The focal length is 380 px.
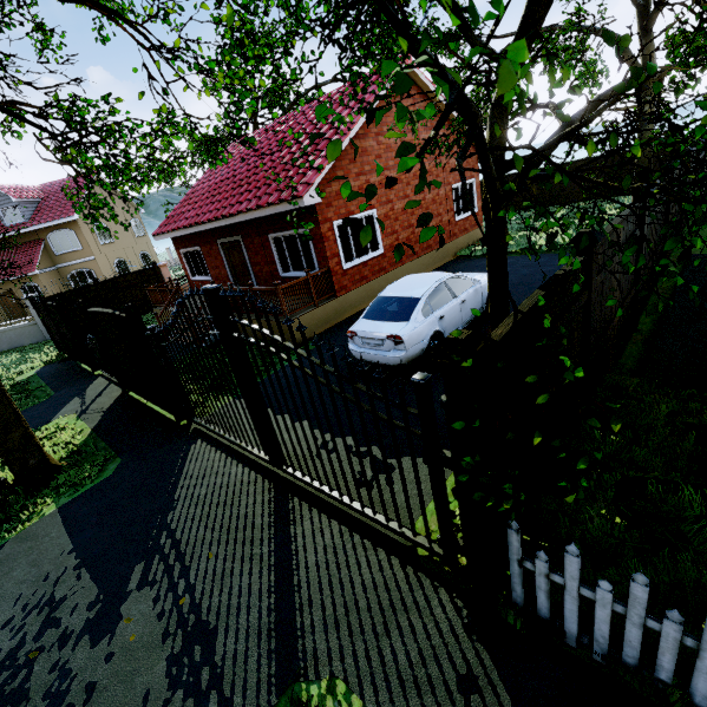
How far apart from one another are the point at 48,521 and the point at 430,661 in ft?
20.6

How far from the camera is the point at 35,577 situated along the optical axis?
5.00 metres

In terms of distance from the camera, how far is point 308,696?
3.12 m

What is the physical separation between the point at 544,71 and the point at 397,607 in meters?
15.6

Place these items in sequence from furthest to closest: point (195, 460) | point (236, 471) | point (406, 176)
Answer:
point (406, 176), point (195, 460), point (236, 471)

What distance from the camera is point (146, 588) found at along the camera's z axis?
14.5 feet

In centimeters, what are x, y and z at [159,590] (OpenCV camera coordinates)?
(-227, 278, 436)

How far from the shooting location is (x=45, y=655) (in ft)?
13.0

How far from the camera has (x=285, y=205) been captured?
1031cm

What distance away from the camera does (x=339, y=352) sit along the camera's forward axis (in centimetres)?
943

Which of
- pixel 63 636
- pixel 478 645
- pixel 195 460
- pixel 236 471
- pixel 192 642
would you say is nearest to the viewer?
pixel 478 645

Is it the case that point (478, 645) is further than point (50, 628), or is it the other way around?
point (50, 628)

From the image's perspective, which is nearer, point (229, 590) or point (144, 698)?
point (144, 698)

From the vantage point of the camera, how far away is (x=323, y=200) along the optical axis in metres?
10.6

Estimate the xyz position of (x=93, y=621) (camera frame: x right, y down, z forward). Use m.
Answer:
(-2.94, 3.03, 4.20)

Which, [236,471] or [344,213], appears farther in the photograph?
[344,213]

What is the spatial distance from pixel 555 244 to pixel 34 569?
7.23 meters

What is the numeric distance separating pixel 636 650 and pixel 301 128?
48.4 ft

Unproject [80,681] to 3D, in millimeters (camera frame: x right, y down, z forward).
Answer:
(-2687, 3228, 3642)

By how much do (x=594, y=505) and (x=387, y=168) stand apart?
37.7ft

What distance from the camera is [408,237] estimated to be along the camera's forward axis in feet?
44.9

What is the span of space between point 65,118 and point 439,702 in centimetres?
1089

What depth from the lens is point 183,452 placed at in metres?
6.97
